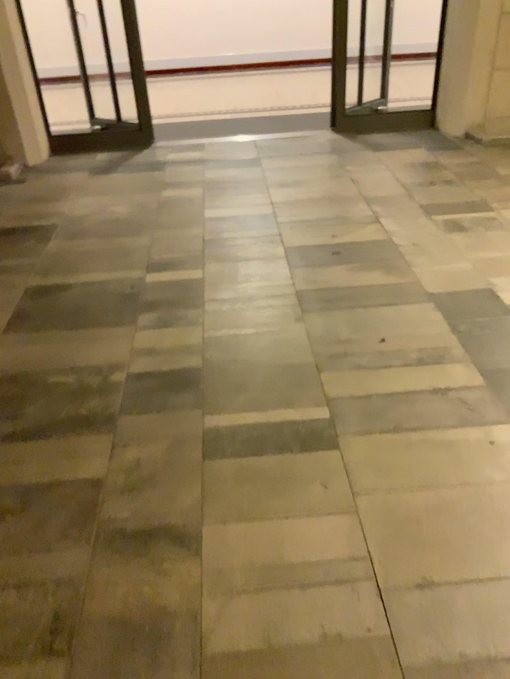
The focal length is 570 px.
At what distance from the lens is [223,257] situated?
3.07m

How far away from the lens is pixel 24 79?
4594mm

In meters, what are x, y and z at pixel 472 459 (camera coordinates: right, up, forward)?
(0.70, -0.40, 1.81)

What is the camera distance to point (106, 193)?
4031 millimetres

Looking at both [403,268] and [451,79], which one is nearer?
[403,268]

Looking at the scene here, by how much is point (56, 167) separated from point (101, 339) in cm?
265

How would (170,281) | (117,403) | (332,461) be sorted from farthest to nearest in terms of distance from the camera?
(170,281), (117,403), (332,461)

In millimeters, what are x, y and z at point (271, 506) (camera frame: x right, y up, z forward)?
(50, -515, 1677)

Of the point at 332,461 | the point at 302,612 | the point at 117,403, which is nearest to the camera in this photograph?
the point at 302,612

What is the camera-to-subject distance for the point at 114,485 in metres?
1.77

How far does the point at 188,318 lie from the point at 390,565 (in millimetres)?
1431

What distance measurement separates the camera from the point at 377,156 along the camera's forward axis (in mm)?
4578

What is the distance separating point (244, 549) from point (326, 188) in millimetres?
2899

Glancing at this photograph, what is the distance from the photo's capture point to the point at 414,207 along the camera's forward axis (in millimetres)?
3600

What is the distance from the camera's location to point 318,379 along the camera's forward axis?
2.17m

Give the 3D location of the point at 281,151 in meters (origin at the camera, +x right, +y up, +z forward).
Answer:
(0.23, 1.53, 4.82)

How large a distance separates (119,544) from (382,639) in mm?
735

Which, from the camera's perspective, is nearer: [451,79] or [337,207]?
[337,207]

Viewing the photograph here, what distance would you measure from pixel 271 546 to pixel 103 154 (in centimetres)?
409

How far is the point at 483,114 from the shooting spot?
470 centimetres

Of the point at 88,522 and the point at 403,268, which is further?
the point at 403,268

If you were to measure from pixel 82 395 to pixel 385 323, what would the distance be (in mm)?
1289

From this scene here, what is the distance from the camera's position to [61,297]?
282 centimetres
